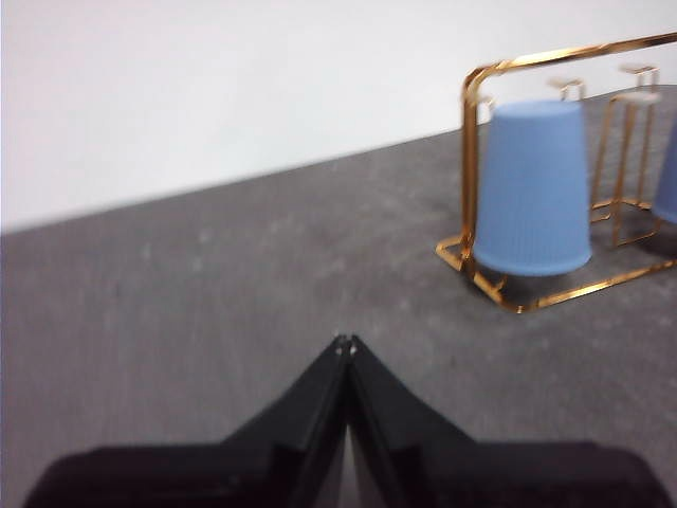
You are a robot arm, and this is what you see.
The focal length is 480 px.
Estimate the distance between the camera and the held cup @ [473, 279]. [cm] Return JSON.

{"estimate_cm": null}

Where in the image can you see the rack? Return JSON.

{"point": [471, 169]}

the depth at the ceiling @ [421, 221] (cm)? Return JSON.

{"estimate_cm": null}

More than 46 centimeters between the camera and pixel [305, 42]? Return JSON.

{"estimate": true}

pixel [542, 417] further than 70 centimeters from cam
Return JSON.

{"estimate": false}

